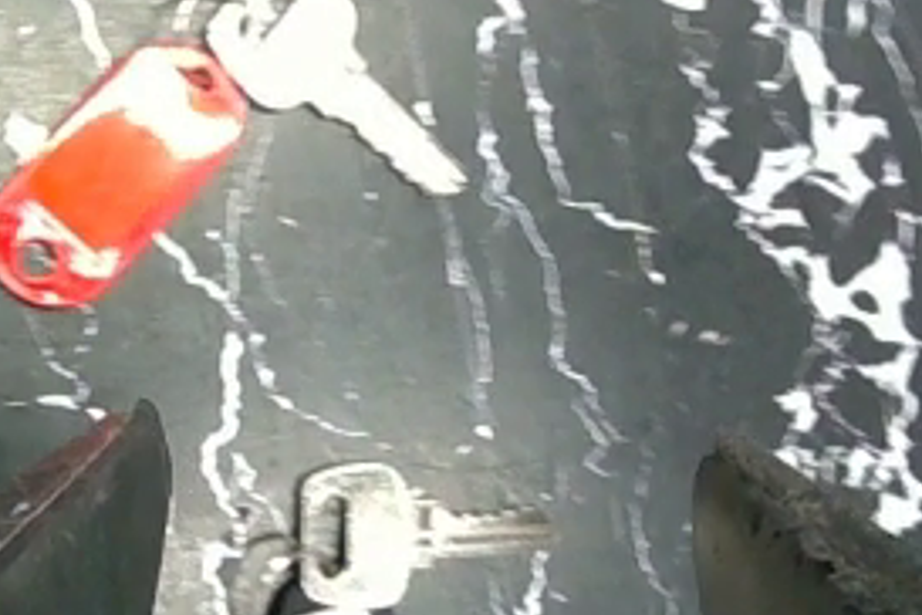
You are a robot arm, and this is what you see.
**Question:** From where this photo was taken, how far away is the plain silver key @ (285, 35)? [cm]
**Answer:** about 22.2 cm

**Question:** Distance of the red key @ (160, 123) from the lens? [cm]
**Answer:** about 21.2 cm

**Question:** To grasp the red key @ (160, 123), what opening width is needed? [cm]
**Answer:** about 2.2 cm

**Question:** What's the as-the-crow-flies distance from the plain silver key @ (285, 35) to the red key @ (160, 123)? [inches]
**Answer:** about 1.0 in

